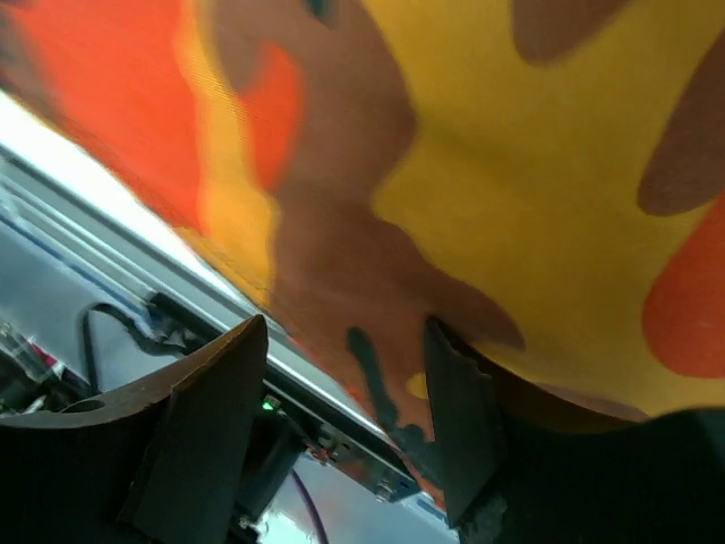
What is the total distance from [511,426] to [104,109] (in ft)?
0.533

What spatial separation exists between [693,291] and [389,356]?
0.100 meters

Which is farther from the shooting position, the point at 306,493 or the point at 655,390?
the point at 306,493

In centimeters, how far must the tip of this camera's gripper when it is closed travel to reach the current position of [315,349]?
5.0

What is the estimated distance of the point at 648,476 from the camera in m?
0.039

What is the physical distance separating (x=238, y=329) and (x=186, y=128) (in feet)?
0.210

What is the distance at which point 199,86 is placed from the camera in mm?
121

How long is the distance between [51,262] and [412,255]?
0.338 meters

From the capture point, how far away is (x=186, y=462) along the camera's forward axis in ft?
0.272

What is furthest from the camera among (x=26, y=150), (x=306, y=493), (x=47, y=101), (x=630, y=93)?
(x=306, y=493)

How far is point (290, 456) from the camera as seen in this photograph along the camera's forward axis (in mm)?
256

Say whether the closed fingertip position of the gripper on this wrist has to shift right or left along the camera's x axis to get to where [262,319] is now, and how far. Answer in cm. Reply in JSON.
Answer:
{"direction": "left", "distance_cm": 2.6}

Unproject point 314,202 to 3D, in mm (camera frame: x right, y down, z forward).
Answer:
(-14, -22, 130)

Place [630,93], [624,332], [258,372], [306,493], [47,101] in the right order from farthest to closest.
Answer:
1. [306,493]
2. [47,101]
3. [258,372]
4. [624,332]
5. [630,93]

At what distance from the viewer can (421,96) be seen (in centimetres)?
9.1

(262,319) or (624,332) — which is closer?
(624,332)

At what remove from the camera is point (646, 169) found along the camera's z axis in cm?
7.9

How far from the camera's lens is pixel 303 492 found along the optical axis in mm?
357

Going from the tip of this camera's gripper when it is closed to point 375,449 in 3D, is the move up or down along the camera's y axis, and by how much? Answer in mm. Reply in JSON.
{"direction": "down", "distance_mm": 83}

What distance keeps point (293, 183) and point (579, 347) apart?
0.297 ft

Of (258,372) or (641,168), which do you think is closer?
(641,168)

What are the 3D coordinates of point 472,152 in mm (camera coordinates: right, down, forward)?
(23, -27, 94)

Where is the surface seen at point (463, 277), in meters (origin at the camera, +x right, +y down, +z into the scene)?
(0.027, 0.000, 0.120)

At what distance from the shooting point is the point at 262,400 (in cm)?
25.0

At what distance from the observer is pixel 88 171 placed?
201 millimetres

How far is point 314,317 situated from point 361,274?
4.2 cm

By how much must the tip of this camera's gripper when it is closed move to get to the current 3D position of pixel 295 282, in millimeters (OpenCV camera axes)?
(-19, -15, 16)
